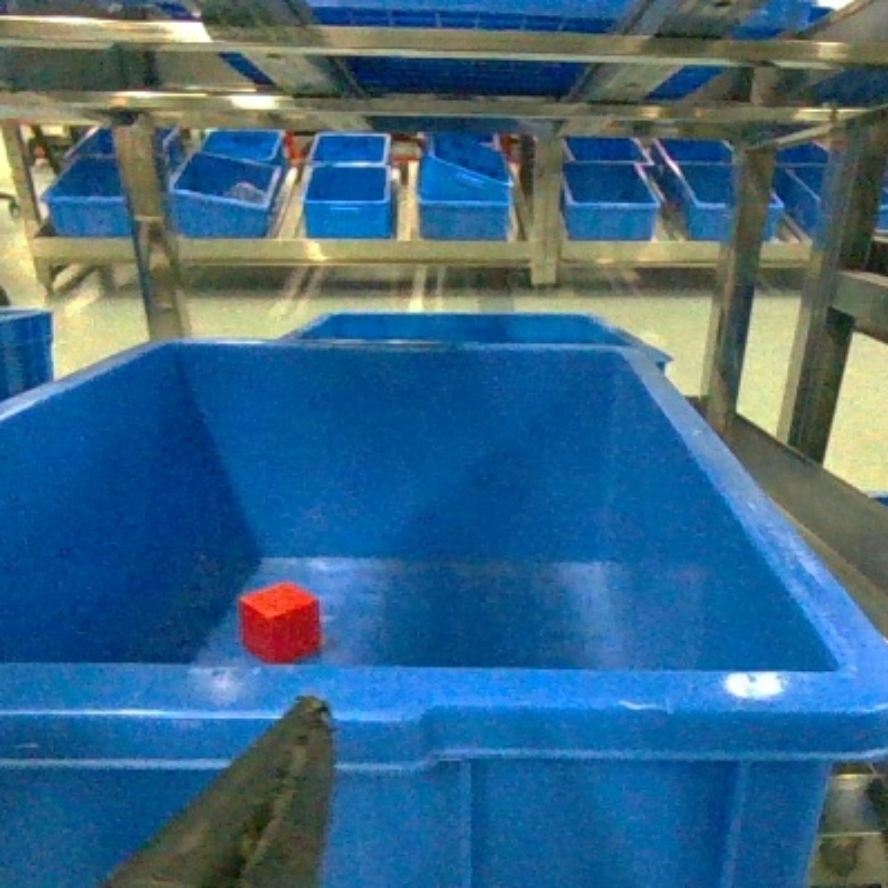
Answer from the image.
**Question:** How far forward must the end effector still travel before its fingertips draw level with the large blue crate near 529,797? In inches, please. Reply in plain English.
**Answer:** Along the tool axis, the large blue crate near 529,797 sits beyond the tool tip by 3.1 in.

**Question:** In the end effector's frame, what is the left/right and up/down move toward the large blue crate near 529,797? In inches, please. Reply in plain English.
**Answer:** The in-plane displacement from the gripper axis to the large blue crate near 529,797 amounts to 0.4 in to the left and 3.7 in down.

